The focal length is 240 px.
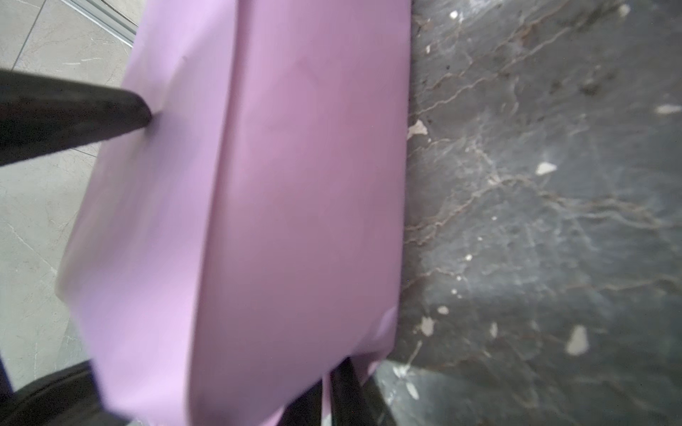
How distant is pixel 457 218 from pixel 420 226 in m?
0.013

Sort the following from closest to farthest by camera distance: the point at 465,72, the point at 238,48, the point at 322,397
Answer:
the point at 238,48, the point at 322,397, the point at 465,72

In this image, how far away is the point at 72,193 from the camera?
497 mm

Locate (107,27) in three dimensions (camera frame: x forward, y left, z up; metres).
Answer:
(0.535, 0.492, 0.393)

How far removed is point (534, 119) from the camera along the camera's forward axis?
7.8 cm

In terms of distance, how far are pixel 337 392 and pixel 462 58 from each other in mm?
124

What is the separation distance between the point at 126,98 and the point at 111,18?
0.731 meters

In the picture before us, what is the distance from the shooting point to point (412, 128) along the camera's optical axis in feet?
0.342

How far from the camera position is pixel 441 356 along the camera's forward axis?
0.254ft

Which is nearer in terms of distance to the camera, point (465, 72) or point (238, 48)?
point (238, 48)

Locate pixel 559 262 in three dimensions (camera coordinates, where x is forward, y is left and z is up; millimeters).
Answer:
(66, -65, -13)

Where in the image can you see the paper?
(295, 185)

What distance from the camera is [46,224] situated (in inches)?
18.45

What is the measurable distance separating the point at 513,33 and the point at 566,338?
0.318 feet

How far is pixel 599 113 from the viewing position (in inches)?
2.72

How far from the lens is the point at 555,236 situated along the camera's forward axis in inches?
2.69

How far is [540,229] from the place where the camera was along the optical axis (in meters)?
0.070

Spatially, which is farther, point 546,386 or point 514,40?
point 514,40
